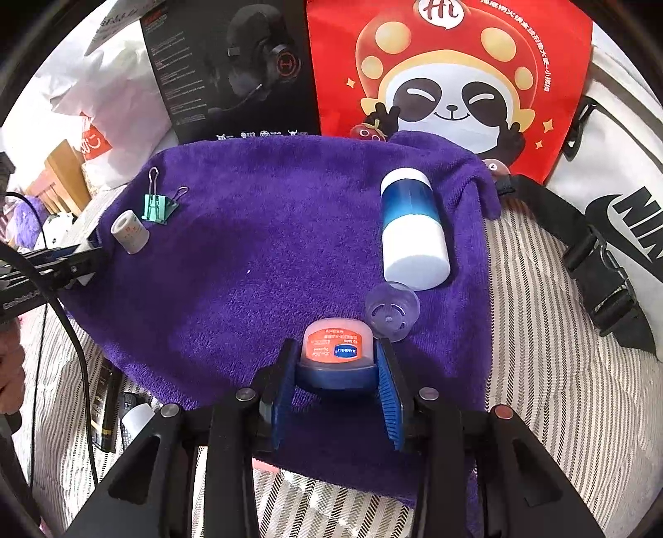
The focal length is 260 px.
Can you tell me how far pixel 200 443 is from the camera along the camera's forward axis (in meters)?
0.061

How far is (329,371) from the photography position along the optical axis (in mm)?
99

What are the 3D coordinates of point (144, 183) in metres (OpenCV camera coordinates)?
(-0.214, -0.109, 0.209)

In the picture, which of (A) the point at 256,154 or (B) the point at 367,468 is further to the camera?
(A) the point at 256,154

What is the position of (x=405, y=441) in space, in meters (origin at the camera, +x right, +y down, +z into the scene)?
(0.020, 0.047, 0.061)

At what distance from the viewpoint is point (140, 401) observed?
114 mm

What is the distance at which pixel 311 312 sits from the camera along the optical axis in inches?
5.54

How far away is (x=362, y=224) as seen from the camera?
0.563 feet

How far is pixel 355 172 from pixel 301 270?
0.305 ft

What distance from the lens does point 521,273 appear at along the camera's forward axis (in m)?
0.149

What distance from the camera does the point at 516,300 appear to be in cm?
13.9

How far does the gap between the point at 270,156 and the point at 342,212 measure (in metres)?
0.091

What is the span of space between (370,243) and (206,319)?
11.5 cm

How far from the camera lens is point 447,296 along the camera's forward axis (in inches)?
5.23

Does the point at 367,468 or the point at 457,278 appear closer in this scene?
the point at 367,468

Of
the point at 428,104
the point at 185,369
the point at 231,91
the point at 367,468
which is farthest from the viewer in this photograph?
the point at 231,91

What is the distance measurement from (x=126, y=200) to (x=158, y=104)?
0.148 meters

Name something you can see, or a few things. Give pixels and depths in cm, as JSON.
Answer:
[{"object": "jar", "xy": [336, 352], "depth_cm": 10.5}]
